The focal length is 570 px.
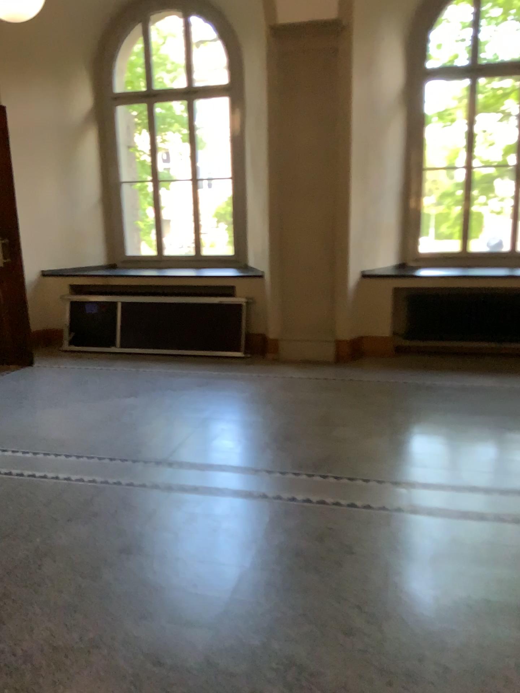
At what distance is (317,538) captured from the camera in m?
2.68

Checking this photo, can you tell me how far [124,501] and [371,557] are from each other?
1.35 meters

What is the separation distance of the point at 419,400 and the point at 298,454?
4.91ft

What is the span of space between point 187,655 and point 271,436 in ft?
6.79

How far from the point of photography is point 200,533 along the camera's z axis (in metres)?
2.75

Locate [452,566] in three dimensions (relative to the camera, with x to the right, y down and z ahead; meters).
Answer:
(0.83, 0.97, 2.45)

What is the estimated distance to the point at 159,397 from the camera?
4.87 meters

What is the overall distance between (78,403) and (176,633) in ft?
9.76

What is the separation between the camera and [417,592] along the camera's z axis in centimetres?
228

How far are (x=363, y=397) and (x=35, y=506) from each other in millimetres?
2730

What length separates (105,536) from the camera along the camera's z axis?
2742mm

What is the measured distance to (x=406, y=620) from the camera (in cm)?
213

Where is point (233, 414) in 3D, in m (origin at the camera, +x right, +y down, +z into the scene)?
(-0.20, 0.58, 4.44)

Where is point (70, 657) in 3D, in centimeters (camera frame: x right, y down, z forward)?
(-65, 110, 197)

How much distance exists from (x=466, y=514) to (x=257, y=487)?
1.10 metres

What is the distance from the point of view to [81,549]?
263cm

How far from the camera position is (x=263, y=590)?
2314 mm

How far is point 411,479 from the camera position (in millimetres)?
3268
